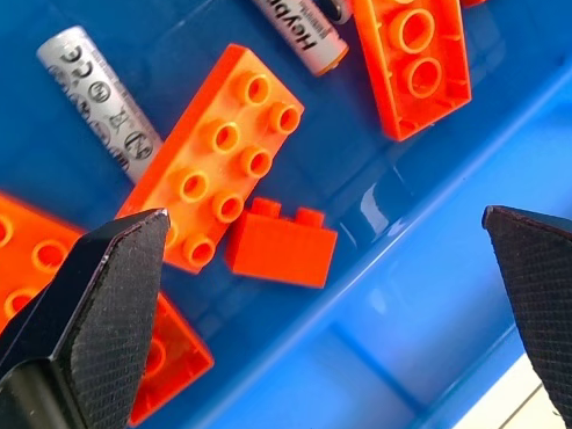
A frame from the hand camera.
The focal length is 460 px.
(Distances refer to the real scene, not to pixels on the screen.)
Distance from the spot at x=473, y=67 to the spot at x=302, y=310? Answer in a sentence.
The vector from the spot at x=302, y=310 to the spot at x=473, y=67 has a length of 10.8 cm.
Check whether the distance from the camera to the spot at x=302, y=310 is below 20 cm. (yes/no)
yes
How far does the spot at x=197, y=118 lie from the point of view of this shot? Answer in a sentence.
The distance between the lens and the spot at x=197, y=118 is 12.5 cm.
